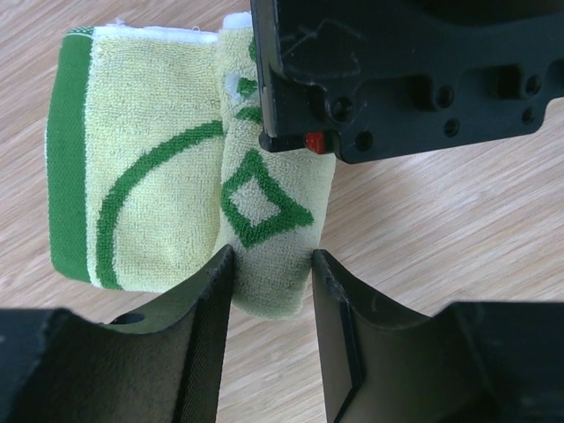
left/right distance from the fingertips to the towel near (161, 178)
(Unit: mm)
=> left: 53 mm
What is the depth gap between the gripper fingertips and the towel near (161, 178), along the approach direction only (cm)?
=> 3.5 cm
